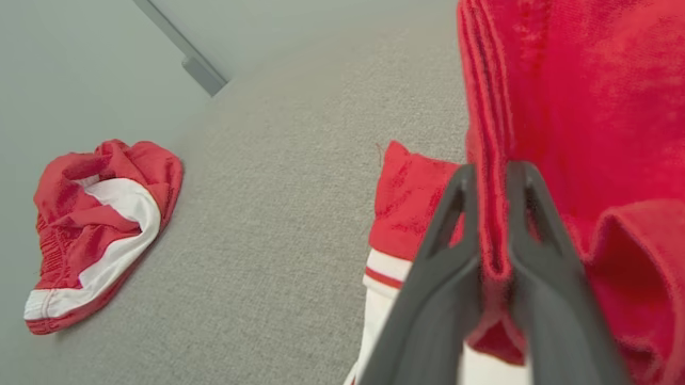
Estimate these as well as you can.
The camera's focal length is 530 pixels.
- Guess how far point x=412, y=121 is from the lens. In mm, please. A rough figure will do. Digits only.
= 313
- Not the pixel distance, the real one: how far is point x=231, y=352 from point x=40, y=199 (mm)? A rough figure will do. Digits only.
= 284
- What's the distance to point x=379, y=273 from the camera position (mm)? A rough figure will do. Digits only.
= 216
